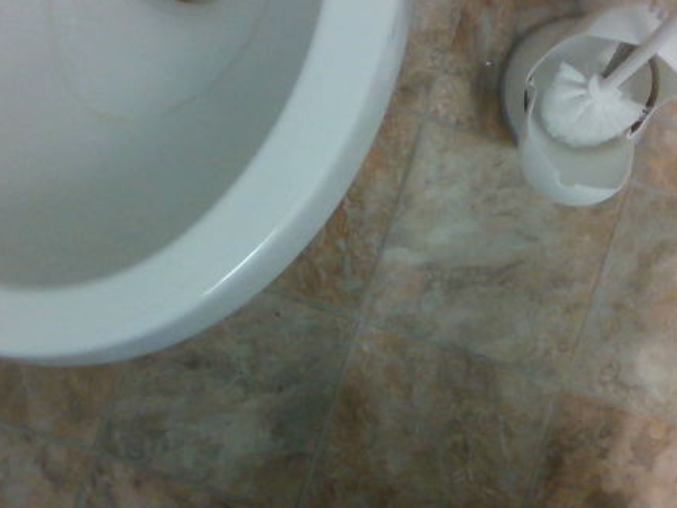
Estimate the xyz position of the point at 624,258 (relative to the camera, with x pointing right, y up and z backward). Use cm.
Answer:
(26.2, -0.4, -89.5)

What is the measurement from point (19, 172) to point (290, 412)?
36.8 centimetres

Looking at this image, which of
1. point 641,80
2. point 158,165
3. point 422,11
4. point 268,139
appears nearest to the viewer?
point 268,139

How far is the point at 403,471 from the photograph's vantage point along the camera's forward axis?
897mm

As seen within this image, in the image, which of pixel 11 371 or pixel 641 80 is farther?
pixel 11 371

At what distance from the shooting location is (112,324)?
1.701 ft

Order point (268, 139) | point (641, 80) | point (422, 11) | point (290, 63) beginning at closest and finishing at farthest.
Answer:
point (268, 139)
point (290, 63)
point (641, 80)
point (422, 11)

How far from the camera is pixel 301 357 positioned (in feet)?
2.941

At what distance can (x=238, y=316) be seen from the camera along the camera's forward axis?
0.896 metres

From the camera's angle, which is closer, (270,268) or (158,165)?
(270,268)

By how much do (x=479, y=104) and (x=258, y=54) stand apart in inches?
11.62

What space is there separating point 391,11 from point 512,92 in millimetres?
375

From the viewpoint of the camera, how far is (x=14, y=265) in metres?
0.564

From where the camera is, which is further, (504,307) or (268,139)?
(504,307)

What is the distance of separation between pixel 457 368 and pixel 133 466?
31.8cm

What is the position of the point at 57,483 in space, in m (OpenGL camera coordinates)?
(-0.265, -0.217, -0.899)

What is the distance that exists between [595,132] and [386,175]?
0.635ft

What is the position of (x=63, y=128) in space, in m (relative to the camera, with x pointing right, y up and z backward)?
(-0.197, 0.090, -0.677)

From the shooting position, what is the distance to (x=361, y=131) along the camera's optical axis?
531mm

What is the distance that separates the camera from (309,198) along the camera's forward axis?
518 mm

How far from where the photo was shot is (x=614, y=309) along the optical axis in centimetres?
89.5

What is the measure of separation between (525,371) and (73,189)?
0.459m

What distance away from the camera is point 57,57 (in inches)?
27.28
